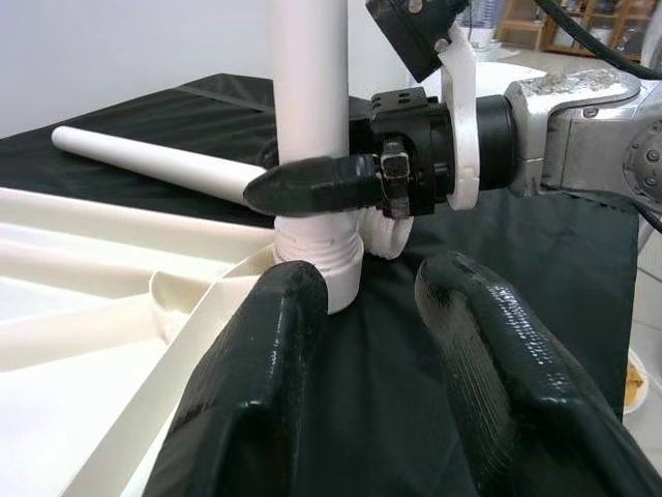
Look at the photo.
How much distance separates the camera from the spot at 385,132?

Roughly 20.4 cm

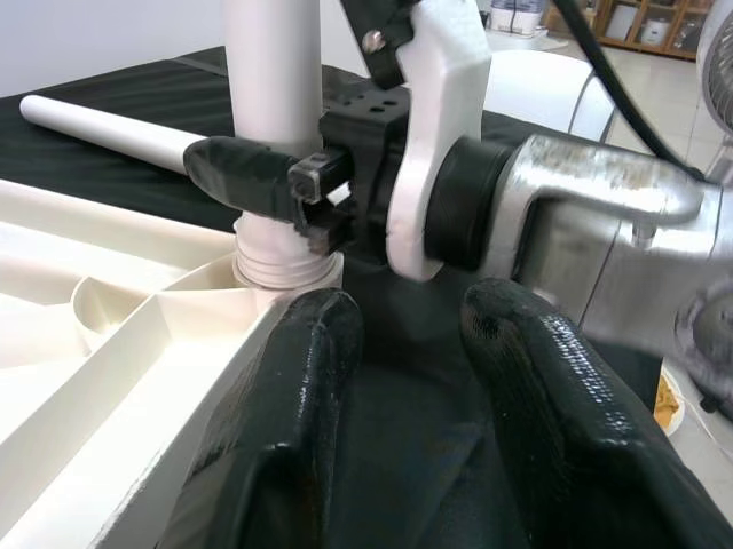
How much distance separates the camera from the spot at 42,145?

Roughly 35.5 cm

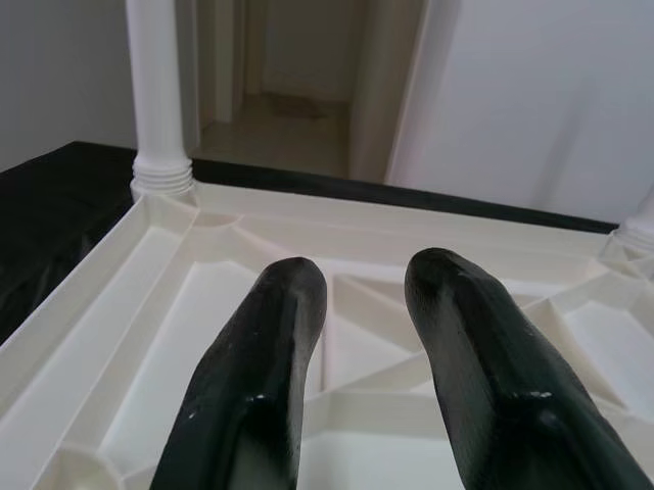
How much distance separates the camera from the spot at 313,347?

Roughly 8.3 cm

